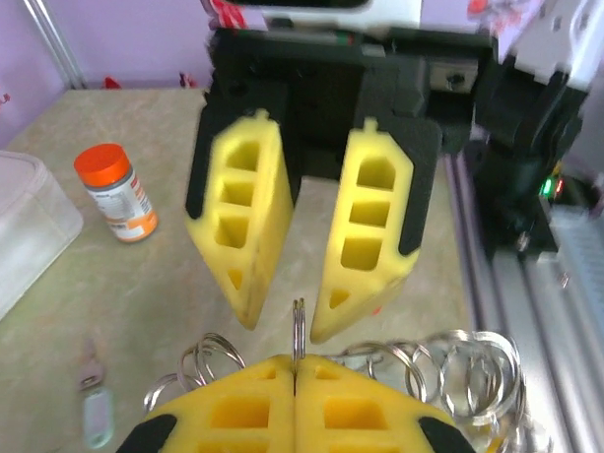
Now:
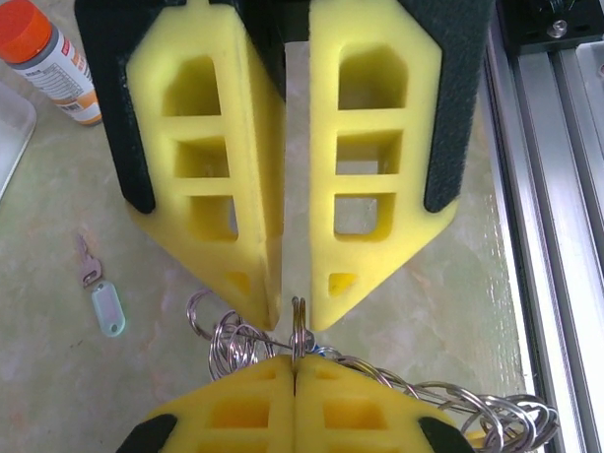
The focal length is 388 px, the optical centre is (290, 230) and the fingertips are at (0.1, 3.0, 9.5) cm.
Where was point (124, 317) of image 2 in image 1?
[112, 429]
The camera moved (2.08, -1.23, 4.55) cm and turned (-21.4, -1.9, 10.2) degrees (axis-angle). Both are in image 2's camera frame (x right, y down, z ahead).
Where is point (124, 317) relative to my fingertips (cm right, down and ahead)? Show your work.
Same point in image 1: (112, 429)
Lens distortion: small
With the camera's turn undone = (112, 429) rotated by (21.4, 1.9, -10.2) degrees = (168, 291)
Shift in x = 168 - 124 = 44 px
Pixels from centre = 168 - 290 = -122 px
Depth = (focal length * move right - pixels from centre * move ahead) / shift = (388 * 2.08 - (-122) * 4.55) / 44 = (807.04 - (-555.1)) / 44 = 1362.14 / 44 = 31.0 cm
Right of the camera = (x - centre x) * depth / focal length = (124 - 290) * 31.0 / 388 = -13.3 cm
Down from the camera = (y - centre y) * depth / focal length = (317 - 230) * 31.0 / 388 = 7.0 cm
Offset = (right, down, depth) - fingertips = (-13.3, 7.0, 31.0) - (0.1, 3.0, 9.5) = (-13.4, 4.0, 21.5) cm
Between the fingers? no
